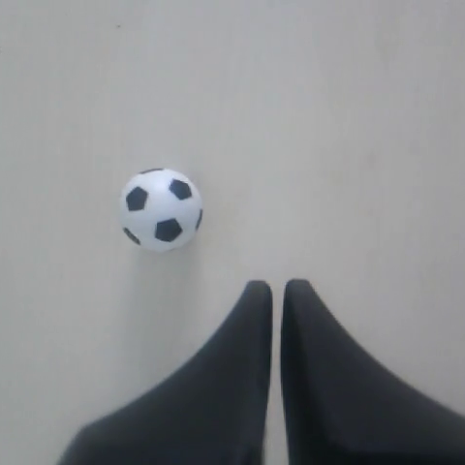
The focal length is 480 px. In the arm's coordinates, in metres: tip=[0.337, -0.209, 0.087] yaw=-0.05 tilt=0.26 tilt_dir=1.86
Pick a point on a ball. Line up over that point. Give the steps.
Ball: at (161, 212)
Going straight down, the gripper lands at: (300, 256)
Error right in the image ≈ -0.053 m
Error up in the image ≈ 0.022 m
Image right, in the arm's axes = (cos(yaw), sin(yaw)) = (cos(-0.05), sin(-0.05)) = (0.999, -0.050)
Image up, in the arm's axes = (-sin(yaw), cos(yaw)) = (0.050, 0.999)
Move = error right * image right + error up * image up = -0.053 * (0.999, -0.050) + 0.022 * (0.050, 0.999) = (-0.052, 0.025) m
Goal = tip + move = (0.337, -0.209) + (-0.052, 0.025) = (0.285, -0.184) m
Length of the move = sqrt((-0.052)^2 + 0.025^2) = 0.058 m
Lined up already (within 0.02 m)? 0.058 >= 0.02, so no
